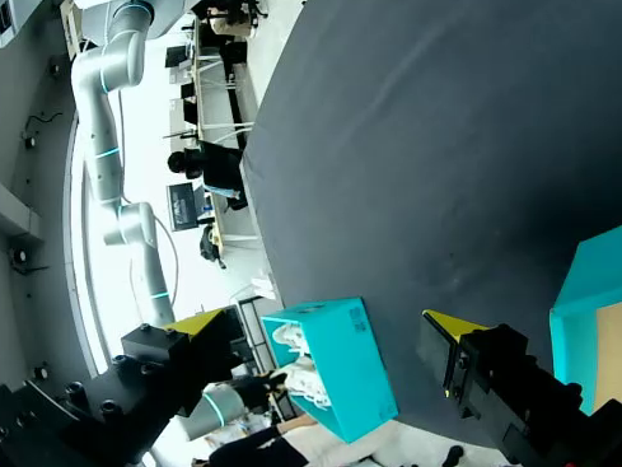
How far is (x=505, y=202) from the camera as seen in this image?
23.6 cm

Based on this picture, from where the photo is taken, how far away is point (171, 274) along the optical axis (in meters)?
2.933

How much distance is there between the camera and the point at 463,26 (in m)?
0.206

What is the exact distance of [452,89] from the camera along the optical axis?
25.6 cm

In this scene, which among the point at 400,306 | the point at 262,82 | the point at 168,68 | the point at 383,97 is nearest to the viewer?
the point at 383,97

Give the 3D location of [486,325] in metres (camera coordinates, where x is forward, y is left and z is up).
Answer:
(0.282, -0.225, -0.125)

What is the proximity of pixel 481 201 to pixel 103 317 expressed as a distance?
366.4 centimetres

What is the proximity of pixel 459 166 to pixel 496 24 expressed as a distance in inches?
7.17

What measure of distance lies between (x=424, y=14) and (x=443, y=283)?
1.229 ft

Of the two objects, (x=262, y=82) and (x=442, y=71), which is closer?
(x=442, y=71)

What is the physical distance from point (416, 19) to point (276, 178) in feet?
2.036

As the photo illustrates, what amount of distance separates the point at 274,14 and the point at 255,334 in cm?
373.9

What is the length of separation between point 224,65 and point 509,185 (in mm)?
4698

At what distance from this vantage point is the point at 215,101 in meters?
3.704

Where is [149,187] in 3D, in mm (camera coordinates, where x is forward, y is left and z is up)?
(3048, 2136, 561)

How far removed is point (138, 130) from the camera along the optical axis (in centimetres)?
311.2

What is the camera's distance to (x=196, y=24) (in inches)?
129.47

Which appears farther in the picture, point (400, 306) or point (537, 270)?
point (400, 306)

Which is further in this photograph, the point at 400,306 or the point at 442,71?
the point at 400,306

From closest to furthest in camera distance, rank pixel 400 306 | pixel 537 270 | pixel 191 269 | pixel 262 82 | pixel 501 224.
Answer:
pixel 537 270 → pixel 501 224 → pixel 400 306 → pixel 262 82 → pixel 191 269

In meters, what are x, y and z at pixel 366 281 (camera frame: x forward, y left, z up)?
(0.504, -0.107, -0.094)

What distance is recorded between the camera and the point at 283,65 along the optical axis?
0.626 metres

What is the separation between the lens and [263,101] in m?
0.793
